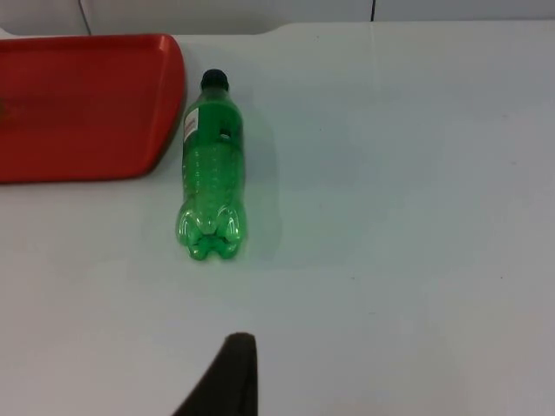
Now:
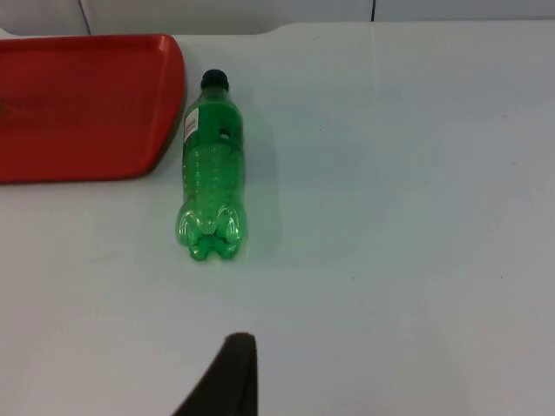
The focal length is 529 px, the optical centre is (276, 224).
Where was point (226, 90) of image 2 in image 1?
[226, 90]
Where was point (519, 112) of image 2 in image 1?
[520, 112]
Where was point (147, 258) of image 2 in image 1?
[147, 258]
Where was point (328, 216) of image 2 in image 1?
[329, 216]
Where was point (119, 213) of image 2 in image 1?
[119, 213]
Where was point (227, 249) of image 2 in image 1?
[227, 249]
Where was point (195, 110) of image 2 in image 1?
[195, 110]
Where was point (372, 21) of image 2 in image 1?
[372, 21]
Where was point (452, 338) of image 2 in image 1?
[453, 338]
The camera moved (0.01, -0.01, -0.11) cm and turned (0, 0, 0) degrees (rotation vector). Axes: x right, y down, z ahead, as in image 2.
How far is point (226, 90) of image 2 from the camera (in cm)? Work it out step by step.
Match in image 1: (226, 90)
Lens distortion: small
Without the rotation = (226, 90) rotated by (0, 0, 0) degrees = (226, 90)
Shift in x = 226 − 226 = 0 px, too small to triangulate
Depth by eye ≈ 58.1 cm
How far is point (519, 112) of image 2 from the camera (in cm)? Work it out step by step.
Match in image 1: (520, 112)
Lens distortion: small
Without the rotation = (520, 112) rotated by (0, 0, 0) degrees = (520, 112)
Shift in x = 520 − 519 = 1 px, too small to triangulate
Depth by eye ≈ 59.4 cm
